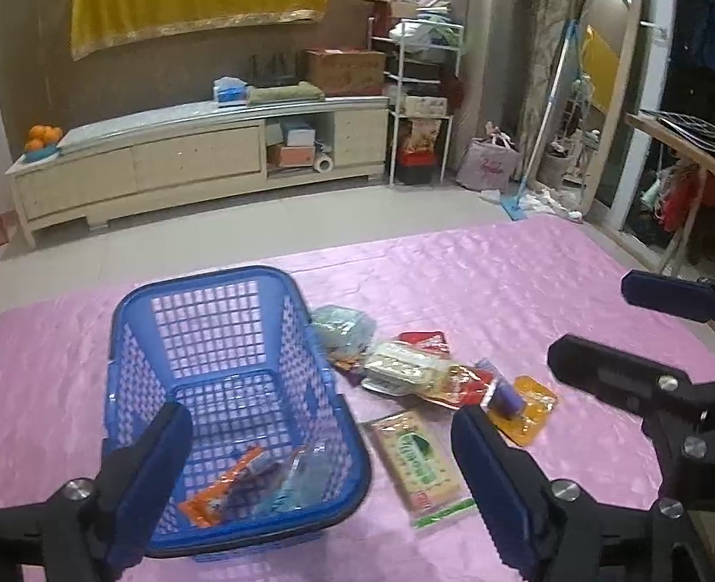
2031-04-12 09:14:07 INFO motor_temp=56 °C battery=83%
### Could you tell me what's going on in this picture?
A blue plastic basket with a couple of packets inside sits on a pink cover beside a pile of other packaged items, with dark gripper fingers in front and a long low cabinet at the back of the room.

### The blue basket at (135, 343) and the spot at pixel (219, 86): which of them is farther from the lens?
The spot at pixel (219, 86)

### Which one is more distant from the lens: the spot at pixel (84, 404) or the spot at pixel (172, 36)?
The spot at pixel (172, 36)

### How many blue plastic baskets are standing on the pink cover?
Just one

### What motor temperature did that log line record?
56 °C

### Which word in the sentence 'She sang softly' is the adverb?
Softly

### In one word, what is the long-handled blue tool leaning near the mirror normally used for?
Cleaning

